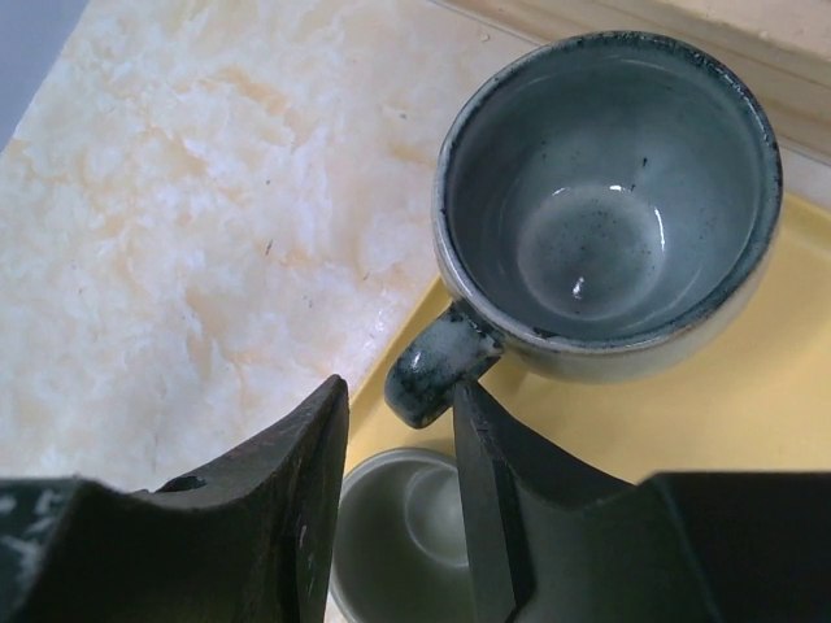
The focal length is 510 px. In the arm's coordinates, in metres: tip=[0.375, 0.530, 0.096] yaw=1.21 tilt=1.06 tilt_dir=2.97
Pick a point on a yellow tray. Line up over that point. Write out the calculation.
Yellow tray: pixel (745, 403)
Where the gripper would land: (402, 384)
Offset right in the image ≈ 0.106 m
Offset up in the image ≈ -0.007 m
Image right, in the arm's axes = (cos(yaw), sin(yaw)) = (cos(1.21), sin(1.21)) = (0.353, 0.936)
Image up, in the arm's axes = (-sin(yaw), cos(yaw)) = (-0.936, 0.353)
Move = offset right × image right + offset up × image up = 0.106 × (0.353, 0.936) + (-0.007) × (-0.936, 0.353) = (0.044, 0.097) m
Target = tip + move = (0.375, 0.530) + (0.044, 0.097) = (0.419, 0.627) m
Length of the move = √(0.044² + 0.097²) = 0.107 m
Already lined up (within 0.02 m)? 0.107 ≥ 0.02, so no
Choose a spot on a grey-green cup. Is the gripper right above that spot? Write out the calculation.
Grey-green cup: pixel (399, 557)
Where the gripper would land: (402, 384)
Offset right in the image ≈ -0.021 m
Offset up in the image ≈ -0.067 m
Image right, in the arm's axes = (cos(yaw), sin(yaw)) = (cos(1.21), sin(1.21)) = (0.353, 0.936)
Image up, in the arm's axes = (-sin(yaw), cos(yaw)) = (-0.936, 0.353)
Move = offset right × image right + offset up × image up = -0.021 × (0.353, 0.936) + (-0.067) × (-0.936, 0.353) = (0.055, -0.043) m
Target = tip + move = (0.375, 0.530) + (0.055, -0.043) = (0.430, 0.487) m
Length of the move = √(0.055² + (-0.043)²) = 0.070 m
Lined up (within 0.02 m)? 0.070 ≥ 0.02, so no
